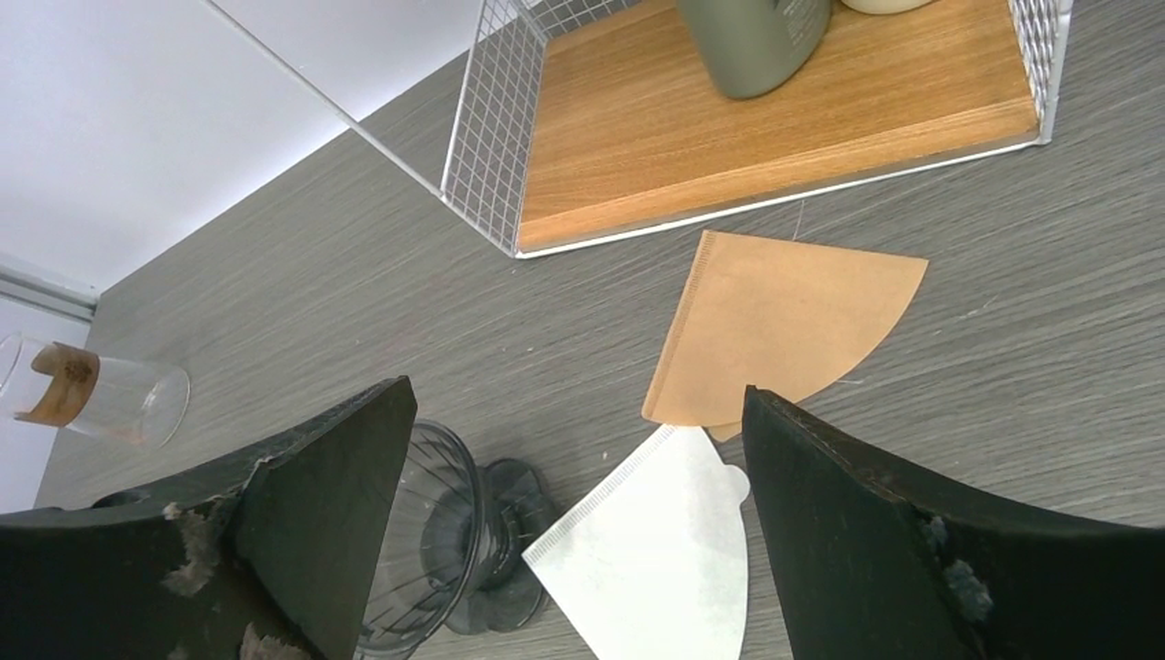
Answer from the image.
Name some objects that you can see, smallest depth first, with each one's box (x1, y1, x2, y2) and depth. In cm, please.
white paper coffee filter: [523, 426, 749, 660], 29.0 cm
brown paper coffee filter: [642, 231, 927, 440], 30.1 cm
clear glass cup: [0, 334, 190, 448], 55.7 cm

